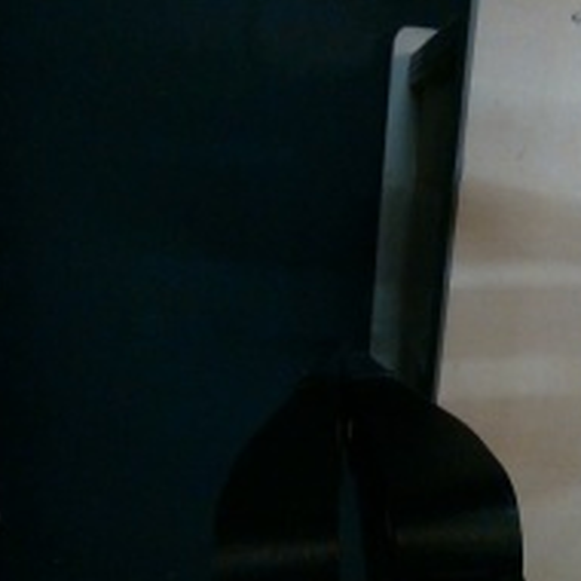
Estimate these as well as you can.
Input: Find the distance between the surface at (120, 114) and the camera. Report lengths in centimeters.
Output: Approximately 26.8 centimeters
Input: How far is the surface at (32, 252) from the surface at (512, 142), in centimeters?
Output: Approximately 26.0 centimeters
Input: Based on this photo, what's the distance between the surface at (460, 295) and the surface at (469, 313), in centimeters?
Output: Approximately 0.5 centimeters
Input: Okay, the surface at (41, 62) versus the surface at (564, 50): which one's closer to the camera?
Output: The surface at (564, 50)
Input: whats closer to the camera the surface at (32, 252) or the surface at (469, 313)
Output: The surface at (469, 313)
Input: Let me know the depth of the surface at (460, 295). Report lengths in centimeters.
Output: Approximately 12.3 centimeters
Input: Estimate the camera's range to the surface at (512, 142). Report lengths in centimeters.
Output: Approximately 11.6 centimeters
